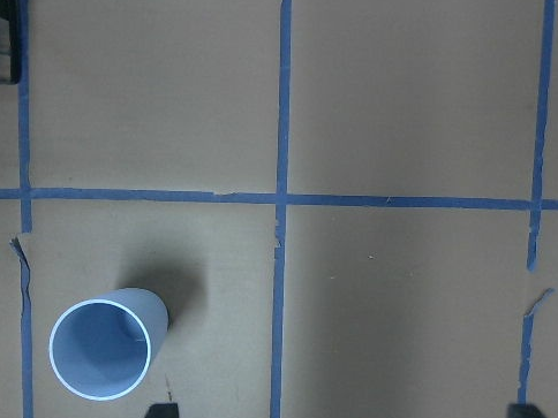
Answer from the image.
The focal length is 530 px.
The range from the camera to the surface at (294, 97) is 50 cm.
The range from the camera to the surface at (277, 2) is 50 cm.
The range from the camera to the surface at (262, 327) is 51 cm.
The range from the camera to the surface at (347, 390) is 51 cm.
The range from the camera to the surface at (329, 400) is 52 cm.
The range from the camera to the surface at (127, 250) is 52 cm.
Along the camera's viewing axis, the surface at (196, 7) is 50 cm out.
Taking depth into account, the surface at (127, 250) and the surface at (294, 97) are 22 cm apart.
